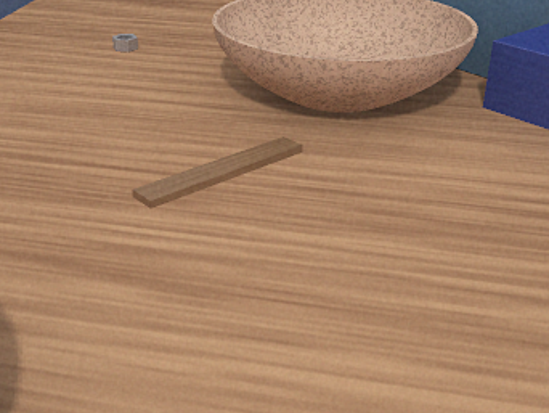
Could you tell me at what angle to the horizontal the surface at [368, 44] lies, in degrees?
38 deg.
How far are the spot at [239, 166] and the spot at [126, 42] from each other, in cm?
16.6 cm.
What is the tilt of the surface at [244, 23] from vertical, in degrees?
31 deg.
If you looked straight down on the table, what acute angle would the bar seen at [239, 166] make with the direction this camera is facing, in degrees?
46 deg.
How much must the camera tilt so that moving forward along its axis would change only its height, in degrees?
62 deg.
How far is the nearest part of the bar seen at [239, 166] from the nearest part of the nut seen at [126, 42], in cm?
14.8 cm.
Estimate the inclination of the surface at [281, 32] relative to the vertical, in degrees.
45 deg.
